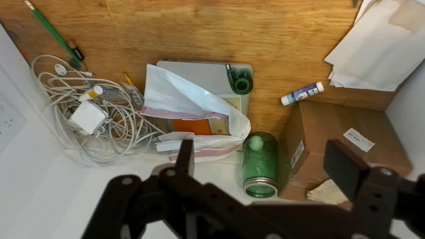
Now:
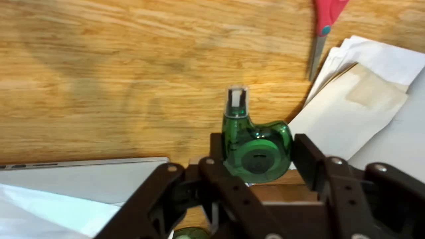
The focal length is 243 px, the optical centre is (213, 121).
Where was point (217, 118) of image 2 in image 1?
[285, 36]
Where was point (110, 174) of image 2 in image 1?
[217, 71]
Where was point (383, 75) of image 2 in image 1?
[423, 1]
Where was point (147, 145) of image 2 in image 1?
[239, 54]
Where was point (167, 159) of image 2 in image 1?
[251, 67]
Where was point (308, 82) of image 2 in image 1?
[355, 9]
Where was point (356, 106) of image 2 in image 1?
[399, 30]
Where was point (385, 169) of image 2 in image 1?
on the gripper
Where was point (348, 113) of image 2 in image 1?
[393, 36]
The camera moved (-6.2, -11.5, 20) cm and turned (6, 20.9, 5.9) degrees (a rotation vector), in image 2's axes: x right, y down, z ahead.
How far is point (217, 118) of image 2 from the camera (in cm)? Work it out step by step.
Same point in image 1: (285, 36)
Lens distortion: small
With the camera's turn undone = (285, 36) rotated by (-6, -20.9, -5.9) degrees = (186, 64)
Shift in y = 64 - 118 = -54 px
Pixels from centre = 64 - 121 = -57 px
Depth = (focal length * move down - pixels from centre * move ahead) / shift = (243 * (-11.5) - (-57) * 20) / (-54) = (-2794.5 - (-1140)) / (-54) = -1654.5 / (-54) = 30.6 cm
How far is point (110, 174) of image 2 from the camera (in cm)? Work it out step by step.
Same point in image 1: (217, 71)
Lens distortion: small
With the camera's turn undone = (217, 71) rotated by (-6, -20.9, -5.9) degrees = (121, 99)
Shift in y = 99 - 174 = -75 px
Pixels from centre = 99 - 121 = -22 px
Depth = (focal length * move down - pixels from centre * move ahead) / shift = (243 * (-11.5) - (-22) * 20) / (-75) = (-2794.5 - (-440)) / (-75) = -2354.5 / (-75) = 31.4 cm
